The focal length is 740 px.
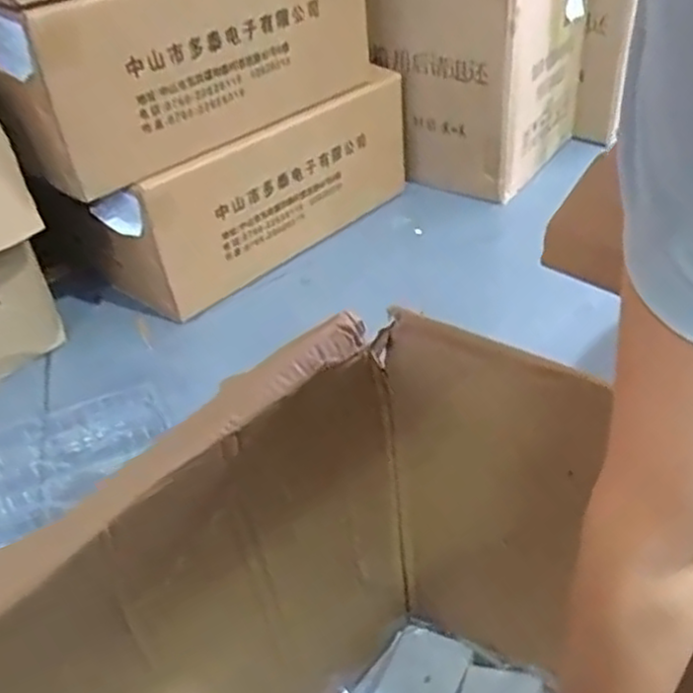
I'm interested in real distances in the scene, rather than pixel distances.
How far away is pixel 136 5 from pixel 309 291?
532mm

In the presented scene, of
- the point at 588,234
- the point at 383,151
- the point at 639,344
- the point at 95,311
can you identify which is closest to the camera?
the point at 639,344

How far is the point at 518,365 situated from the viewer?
0.495 meters

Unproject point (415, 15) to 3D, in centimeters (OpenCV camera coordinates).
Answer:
(12.4, -57.0, 132.1)

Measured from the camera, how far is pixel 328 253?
1406mm

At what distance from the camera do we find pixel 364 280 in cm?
142.0

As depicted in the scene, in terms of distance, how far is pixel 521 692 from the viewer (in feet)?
2.195

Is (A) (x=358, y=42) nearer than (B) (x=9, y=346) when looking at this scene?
No

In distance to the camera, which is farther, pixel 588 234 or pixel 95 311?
pixel 95 311

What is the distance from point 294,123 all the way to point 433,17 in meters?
0.313

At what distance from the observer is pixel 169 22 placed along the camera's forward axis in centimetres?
103.6

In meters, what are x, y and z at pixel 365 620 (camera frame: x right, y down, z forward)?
(0.019, 0.266, 0.704)

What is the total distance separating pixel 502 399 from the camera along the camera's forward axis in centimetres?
51.6

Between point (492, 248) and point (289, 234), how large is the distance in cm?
39.8

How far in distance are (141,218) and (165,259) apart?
0.245 ft

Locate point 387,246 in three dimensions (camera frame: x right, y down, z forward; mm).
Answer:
(83, -192, 1449)

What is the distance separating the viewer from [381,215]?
1473 mm

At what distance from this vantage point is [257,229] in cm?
128.5

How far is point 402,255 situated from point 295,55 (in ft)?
1.337

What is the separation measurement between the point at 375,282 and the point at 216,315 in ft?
1.048

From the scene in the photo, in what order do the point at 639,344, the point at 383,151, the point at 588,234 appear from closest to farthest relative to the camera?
the point at 639,344 < the point at 588,234 < the point at 383,151

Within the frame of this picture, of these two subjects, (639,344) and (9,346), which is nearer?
(639,344)

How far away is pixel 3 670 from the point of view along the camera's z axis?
387 mm
